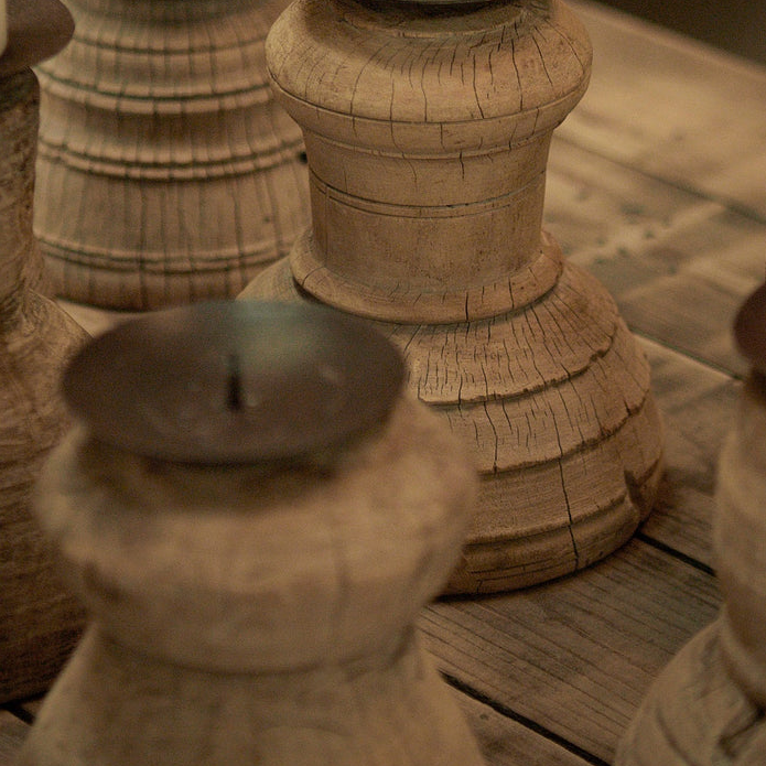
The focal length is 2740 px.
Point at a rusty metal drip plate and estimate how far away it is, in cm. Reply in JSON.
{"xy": [235, 381], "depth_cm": 80.9}
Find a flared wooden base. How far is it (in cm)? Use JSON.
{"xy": [535, 427], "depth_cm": 102.6}
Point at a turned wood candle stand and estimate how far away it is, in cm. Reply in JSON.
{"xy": [472, 243], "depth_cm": 102.5}
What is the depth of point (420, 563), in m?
0.791
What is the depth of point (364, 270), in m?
1.039
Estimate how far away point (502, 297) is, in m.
1.036
